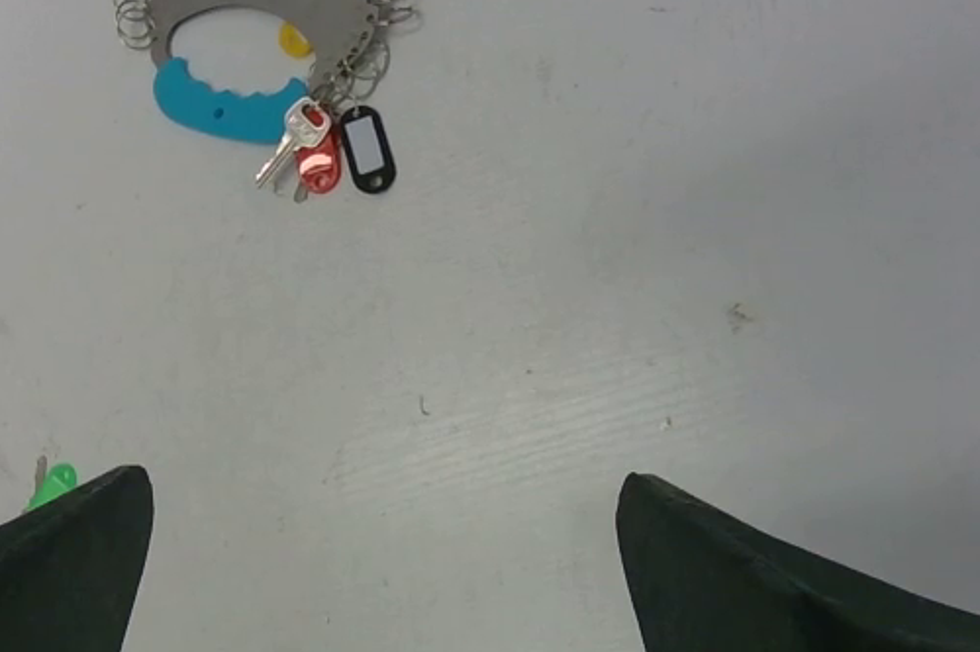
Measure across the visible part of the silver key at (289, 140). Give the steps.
Actual span ≈ 4.5 cm
Opposite edges: (261, 169), (320, 110)
Span in the image = √((320 − 261)² + (169 − 110)²) = 83 px
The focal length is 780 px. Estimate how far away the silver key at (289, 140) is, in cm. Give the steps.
Depth = focal length × actual span ÷ span in the image = 780 × 4.5 ÷ 83 = 42.3 cm
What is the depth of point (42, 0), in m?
0.511
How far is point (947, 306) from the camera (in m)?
0.280
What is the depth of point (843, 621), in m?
0.075
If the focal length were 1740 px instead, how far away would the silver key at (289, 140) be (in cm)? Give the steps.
Depth = focal length × actual span ÷ span in the image = 1740 × 4.5 ÷ 83 = 94.3 cm
